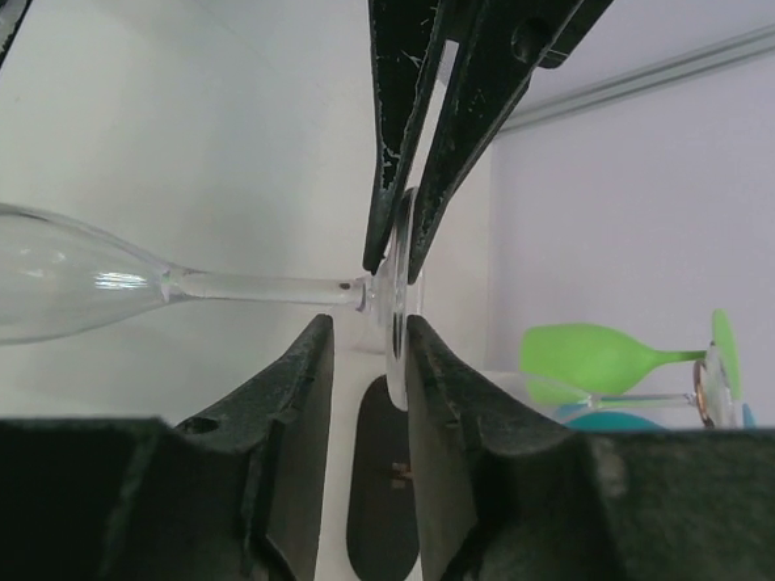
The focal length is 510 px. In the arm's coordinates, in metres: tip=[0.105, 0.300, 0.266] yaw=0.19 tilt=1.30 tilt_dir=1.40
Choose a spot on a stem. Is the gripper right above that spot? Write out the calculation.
Stem: at (185, 285)
Going straight down, the gripper lands at: (26, 355)
Gap right in the picture ~ -0.022 m, ignoring height (the point only appears right of the landing spot because of the viewpoint)
Gap up in the picture ~ 0.016 m
Picture right, in the arm's axes = (cos(yaw), sin(yaw)) = (cos(0.19), sin(0.19)) = (0.982, 0.189)
Picture up, in the arm's axes = (-sin(yaw), cos(yaw)) = (-0.189, 0.982)
Move = gap right * picture right + gap up * picture up = -0.022 * (0.982, 0.189) + 0.016 * (-0.189, 0.982) = (-0.025, 0.012) m
Target = tip + move = (0.105, 0.300) + (-0.025, 0.012) = (0.080, 0.312) m
Length of the move = sqrt((-0.025)**2 + 0.012**2) = 0.028 m
Lined up (within 0.02 m)? 0.028 >= 0.02, so no
